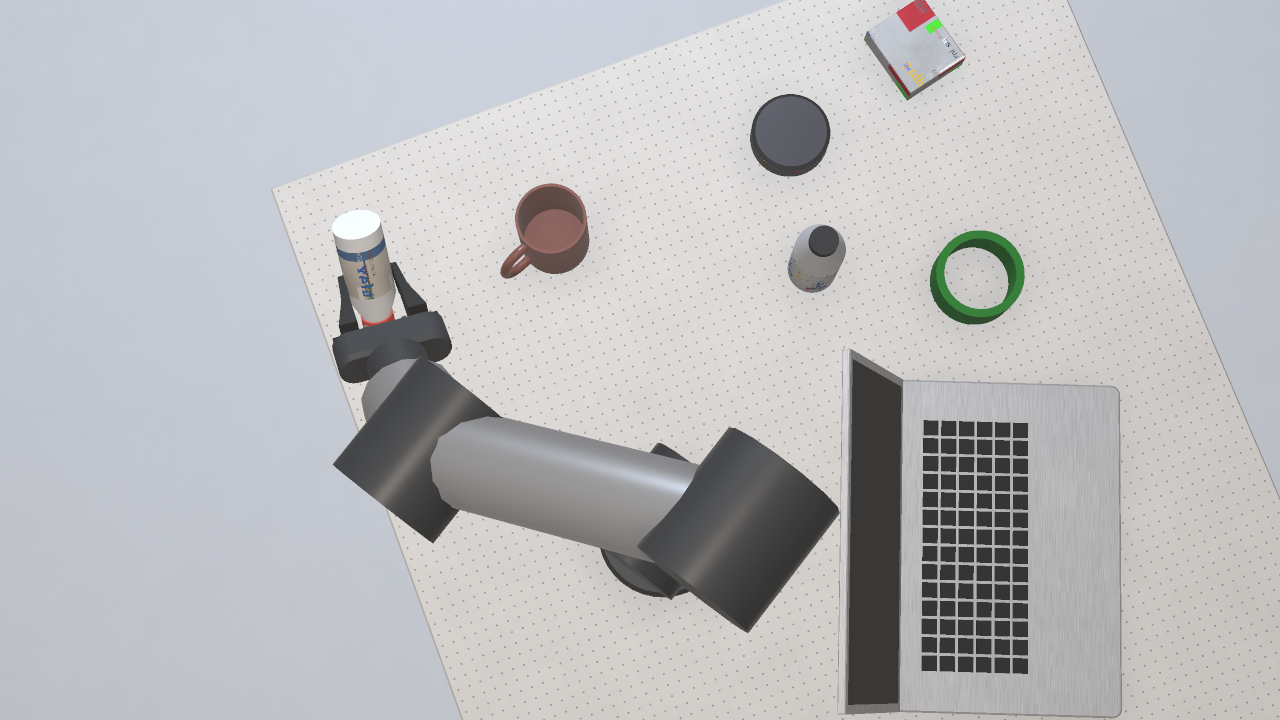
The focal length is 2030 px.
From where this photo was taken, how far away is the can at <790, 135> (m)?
About 2.17 metres.
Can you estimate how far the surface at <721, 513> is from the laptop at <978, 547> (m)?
About 0.74 metres.
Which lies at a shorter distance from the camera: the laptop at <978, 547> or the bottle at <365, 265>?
The bottle.
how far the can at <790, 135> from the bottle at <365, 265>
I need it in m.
About 0.57 metres.
